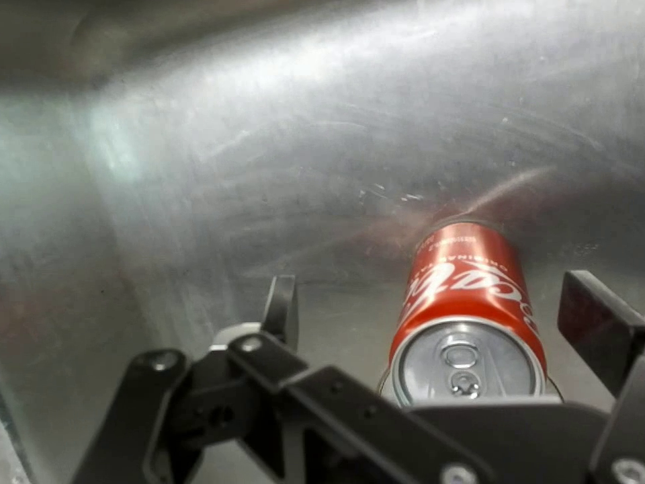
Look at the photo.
**Question:** Depth of point <5, 456> from the viewer? In metres, please.
**Answer:** 0.222 meters

**Question:** How far off is the glossy red can at <463, 290> from point <5, 456>? In metres, please.
**Answer:** 0.211 meters

**Question:** Say the depth of the glossy red can at <463, 290>. In metres, please.
**Answer:** 0.185 meters

